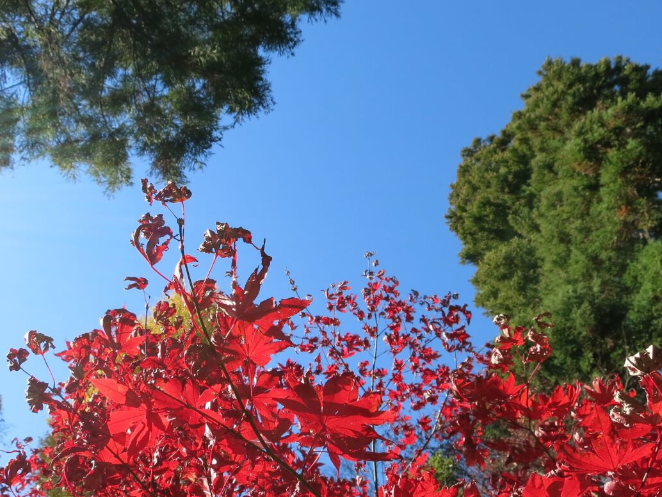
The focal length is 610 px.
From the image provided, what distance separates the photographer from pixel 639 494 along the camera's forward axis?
1.25 m

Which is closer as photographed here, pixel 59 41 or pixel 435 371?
pixel 435 371

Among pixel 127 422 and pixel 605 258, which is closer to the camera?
pixel 127 422

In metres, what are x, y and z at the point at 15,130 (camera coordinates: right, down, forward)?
(-2.97, -1.11, 5.66)

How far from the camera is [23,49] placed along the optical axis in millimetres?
5287

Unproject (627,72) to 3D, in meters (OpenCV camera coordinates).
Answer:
(5.02, -2.99, 10.87)

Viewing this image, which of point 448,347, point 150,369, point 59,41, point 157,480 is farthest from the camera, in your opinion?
point 59,41

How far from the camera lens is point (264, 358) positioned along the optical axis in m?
1.17

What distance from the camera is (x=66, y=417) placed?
5.09ft

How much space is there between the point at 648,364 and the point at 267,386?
0.95 metres

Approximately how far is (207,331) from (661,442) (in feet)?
3.14

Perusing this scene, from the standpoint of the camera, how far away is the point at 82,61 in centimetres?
544

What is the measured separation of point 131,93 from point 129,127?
31 centimetres

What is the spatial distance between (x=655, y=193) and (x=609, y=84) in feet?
7.46

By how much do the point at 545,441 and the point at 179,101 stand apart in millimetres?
4695

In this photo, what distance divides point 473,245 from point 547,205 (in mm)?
2794

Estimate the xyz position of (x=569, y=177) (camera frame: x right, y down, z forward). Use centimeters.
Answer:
(399, -119, 1060)

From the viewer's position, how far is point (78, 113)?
18.6 feet

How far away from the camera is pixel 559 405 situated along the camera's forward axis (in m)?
1.72

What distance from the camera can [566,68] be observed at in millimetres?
11120

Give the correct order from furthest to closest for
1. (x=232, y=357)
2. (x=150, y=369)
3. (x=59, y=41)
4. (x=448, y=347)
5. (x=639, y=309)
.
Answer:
(x=639, y=309), (x=59, y=41), (x=448, y=347), (x=150, y=369), (x=232, y=357)

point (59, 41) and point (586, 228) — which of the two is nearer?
point (59, 41)

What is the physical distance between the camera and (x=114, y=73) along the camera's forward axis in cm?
555
